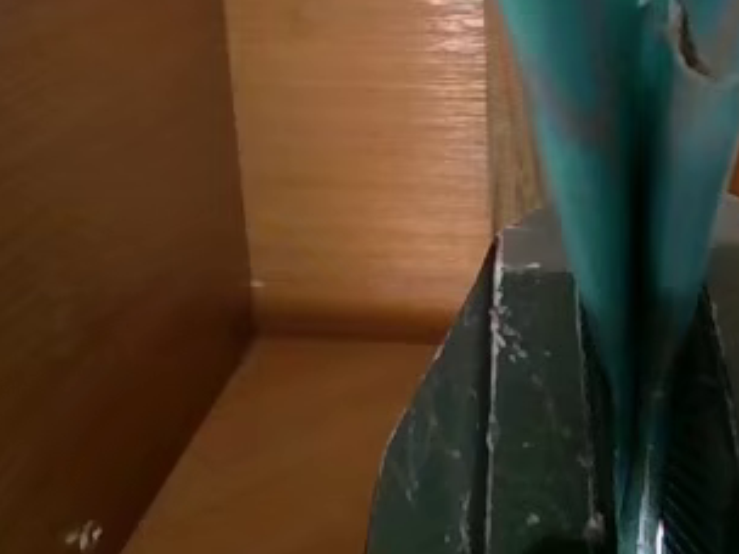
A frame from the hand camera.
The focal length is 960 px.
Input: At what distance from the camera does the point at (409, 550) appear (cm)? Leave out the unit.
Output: 6.3
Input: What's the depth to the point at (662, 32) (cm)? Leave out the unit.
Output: 5.9
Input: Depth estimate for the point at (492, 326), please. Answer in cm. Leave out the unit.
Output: 7.2
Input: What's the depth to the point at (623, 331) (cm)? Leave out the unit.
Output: 7.0
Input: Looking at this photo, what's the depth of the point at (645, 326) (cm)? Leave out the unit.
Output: 6.9
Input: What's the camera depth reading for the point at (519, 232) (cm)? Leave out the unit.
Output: 7.9
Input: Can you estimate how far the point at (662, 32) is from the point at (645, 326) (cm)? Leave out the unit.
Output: 2.2
